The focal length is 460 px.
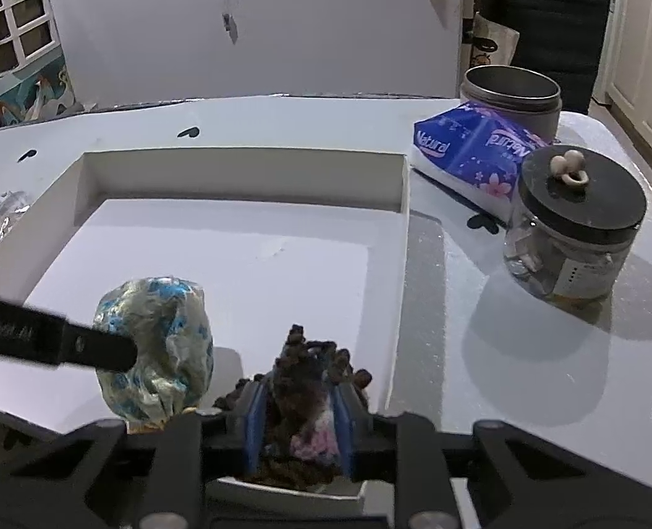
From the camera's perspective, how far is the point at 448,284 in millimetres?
327

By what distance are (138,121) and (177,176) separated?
22.7 cm

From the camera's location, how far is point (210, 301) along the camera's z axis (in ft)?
1.075

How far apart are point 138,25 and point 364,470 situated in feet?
4.422

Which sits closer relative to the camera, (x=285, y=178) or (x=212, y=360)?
(x=212, y=360)

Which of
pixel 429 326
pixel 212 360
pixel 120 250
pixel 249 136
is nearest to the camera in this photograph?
pixel 212 360

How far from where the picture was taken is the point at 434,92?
1.153 meters

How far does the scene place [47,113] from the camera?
1137 mm

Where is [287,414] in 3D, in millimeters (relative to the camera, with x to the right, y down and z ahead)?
(-17, 69, 204)

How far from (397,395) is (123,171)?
1.106 feet

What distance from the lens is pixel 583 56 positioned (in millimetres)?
1049

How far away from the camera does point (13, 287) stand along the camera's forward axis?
333mm

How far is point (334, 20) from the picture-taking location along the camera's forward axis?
3.447ft

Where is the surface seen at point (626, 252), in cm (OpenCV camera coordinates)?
(20.9, -1.0, 27.1)

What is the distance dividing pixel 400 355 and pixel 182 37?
3.827 feet

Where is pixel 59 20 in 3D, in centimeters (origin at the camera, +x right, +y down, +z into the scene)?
(-79.0, -75.0, 107.4)

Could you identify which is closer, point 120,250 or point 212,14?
point 120,250

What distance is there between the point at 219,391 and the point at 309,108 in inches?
15.56

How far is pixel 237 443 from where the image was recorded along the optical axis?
8.7cm

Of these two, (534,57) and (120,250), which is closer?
(120,250)

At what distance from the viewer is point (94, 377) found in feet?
0.920

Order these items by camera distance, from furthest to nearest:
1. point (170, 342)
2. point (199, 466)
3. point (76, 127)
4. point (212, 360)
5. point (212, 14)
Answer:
1. point (212, 14)
2. point (76, 127)
3. point (212, 360)
4. point (170, 342)
5. point (199, 466)

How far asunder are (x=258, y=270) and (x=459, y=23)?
3.238ft
